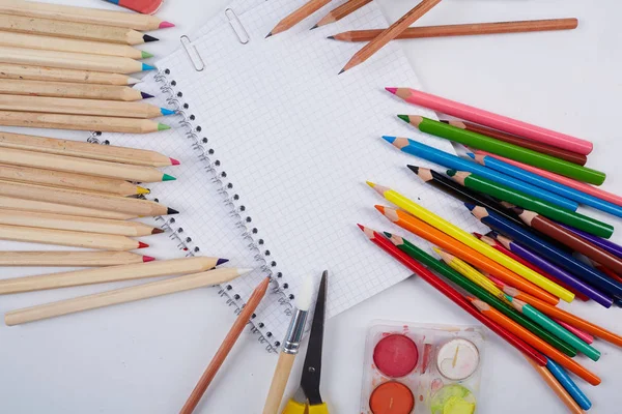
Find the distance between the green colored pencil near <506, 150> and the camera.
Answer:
0.73m
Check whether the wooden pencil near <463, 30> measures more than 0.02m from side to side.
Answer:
Nope
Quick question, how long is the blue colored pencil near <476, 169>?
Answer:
0.15m
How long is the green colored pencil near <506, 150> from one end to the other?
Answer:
0.15m
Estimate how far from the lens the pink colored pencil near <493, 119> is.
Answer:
0.73m
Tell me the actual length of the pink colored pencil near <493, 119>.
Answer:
0.15m
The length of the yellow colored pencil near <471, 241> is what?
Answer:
0.17m
